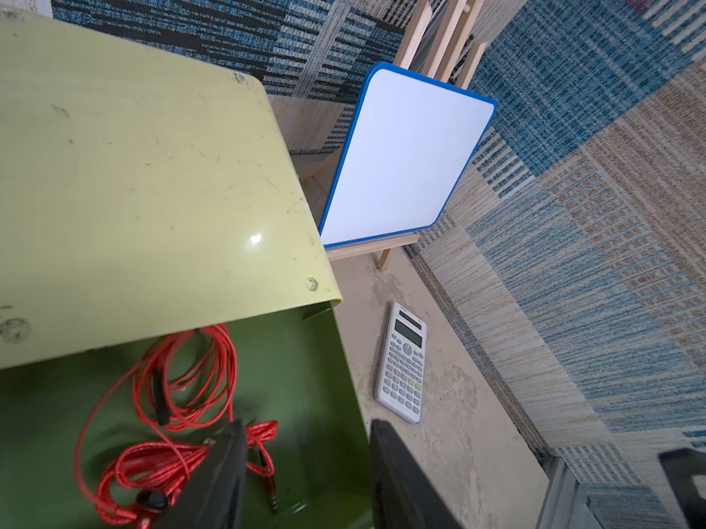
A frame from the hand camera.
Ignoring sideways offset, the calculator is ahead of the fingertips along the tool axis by 0.295 m.
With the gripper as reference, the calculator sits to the right.
